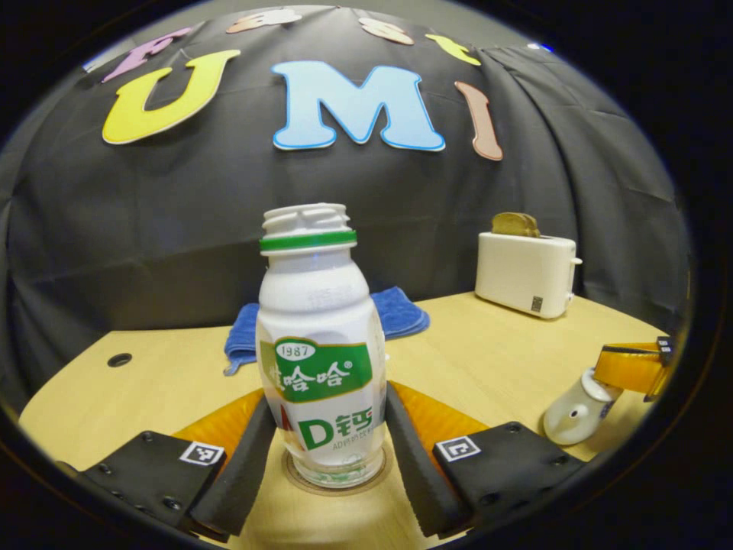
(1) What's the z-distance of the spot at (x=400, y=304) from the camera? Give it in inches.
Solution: Approximately 16.7 in
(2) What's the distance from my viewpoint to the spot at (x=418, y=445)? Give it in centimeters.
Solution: Approximately 7.2 cm
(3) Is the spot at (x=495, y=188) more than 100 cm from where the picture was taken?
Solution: Nope
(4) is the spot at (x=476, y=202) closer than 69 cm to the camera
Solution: Yep
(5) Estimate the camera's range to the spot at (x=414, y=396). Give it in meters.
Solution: Approximately 0.115 m
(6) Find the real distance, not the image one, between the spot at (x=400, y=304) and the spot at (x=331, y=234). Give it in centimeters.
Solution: Approximately 35.2 cm
